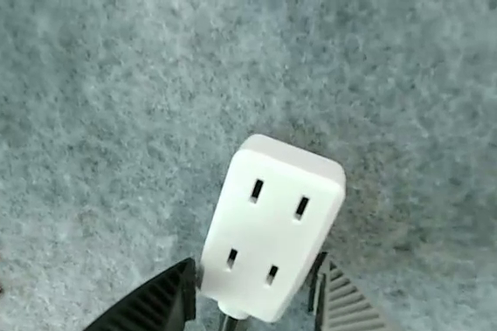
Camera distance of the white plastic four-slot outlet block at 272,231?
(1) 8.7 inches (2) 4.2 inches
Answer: (2)
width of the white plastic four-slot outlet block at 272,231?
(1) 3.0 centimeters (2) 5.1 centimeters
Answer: (1)
